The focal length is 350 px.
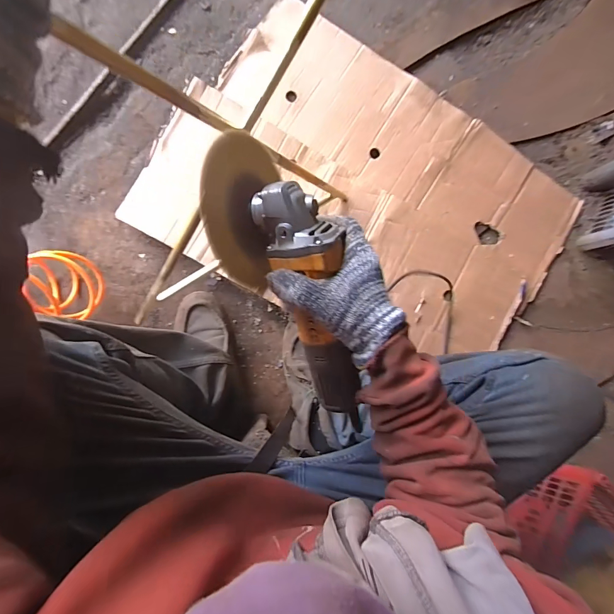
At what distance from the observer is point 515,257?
30.84 inches

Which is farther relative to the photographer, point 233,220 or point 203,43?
point 203,43

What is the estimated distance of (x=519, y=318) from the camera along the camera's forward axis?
2.570 feet

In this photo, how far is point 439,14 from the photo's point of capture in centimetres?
78.1

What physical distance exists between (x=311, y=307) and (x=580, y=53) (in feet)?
3.20

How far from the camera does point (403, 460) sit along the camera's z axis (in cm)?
35.1

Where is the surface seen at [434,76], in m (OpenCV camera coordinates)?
(0.289, -0.524, 0.797)

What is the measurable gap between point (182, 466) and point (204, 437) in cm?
4.5

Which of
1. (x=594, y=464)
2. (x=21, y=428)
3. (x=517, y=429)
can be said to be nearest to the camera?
(x=21, y=428)

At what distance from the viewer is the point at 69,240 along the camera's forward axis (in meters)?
0.74

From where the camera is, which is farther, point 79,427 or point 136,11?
point 136,11

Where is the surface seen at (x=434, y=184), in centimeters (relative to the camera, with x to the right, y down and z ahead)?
(28.2, -26.9, 77.5)

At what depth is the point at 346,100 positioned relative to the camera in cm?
76.7

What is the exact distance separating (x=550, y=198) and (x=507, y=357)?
0.55 meters

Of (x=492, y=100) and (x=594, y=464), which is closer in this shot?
(x=492, y=100)

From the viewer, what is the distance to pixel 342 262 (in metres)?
0.35

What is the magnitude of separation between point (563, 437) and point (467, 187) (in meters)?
0.57

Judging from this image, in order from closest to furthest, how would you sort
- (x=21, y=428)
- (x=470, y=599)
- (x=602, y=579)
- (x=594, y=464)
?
1. (x=470, y=599)
2. (x=21, y=428)
3. (x=602, y=579)
4. (x=594, y=464)

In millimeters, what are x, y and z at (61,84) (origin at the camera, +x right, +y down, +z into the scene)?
(-537, -487, 756)

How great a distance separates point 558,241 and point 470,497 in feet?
2.35

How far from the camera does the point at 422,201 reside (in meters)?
0.77

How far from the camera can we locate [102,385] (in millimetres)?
349

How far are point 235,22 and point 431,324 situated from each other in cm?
79.3
